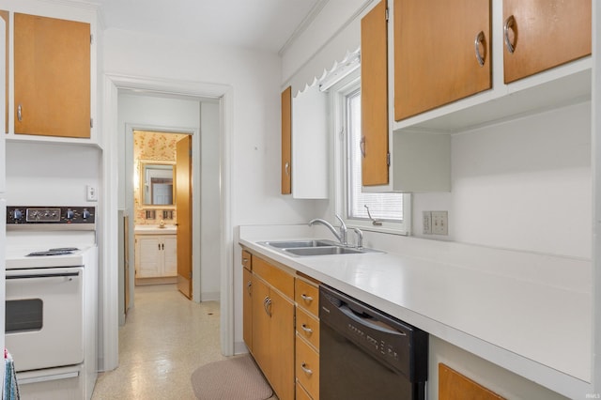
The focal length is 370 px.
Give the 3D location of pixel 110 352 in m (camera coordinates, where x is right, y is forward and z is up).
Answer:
(-1.35, 2.66, -1.08)

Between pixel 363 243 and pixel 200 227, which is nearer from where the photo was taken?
pixel 363 243

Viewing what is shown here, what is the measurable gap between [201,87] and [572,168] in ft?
8.21

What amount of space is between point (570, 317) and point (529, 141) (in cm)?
67

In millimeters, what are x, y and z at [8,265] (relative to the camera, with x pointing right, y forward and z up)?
(-1517, 1950, -340)

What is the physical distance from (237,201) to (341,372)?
1.87 m

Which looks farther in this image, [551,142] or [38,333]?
[38,333]

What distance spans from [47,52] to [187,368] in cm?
225

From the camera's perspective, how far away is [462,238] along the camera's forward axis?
1620 millimetres

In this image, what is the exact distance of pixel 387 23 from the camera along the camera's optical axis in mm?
1610

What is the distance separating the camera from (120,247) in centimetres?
354

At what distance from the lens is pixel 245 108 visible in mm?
3035

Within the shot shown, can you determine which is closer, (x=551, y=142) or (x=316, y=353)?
(x=551, y=142)

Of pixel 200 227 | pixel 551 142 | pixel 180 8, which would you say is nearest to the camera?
pixel 551 142

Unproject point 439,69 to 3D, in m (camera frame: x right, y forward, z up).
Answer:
(0.48, 1.29, 0.45)

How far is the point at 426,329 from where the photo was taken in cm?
91

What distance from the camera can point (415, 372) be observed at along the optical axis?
937 mm

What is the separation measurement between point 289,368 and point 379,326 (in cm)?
98

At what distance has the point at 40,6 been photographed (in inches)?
89.8

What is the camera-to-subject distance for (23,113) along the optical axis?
7.32ft

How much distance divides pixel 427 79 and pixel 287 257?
40.4 inches

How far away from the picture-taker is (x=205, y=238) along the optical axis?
4.52 m

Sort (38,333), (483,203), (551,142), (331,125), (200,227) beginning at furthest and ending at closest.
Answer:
1. (200,227)
2. (331,125)
3. (38,333)
4. (483,203)
5. (551,142)
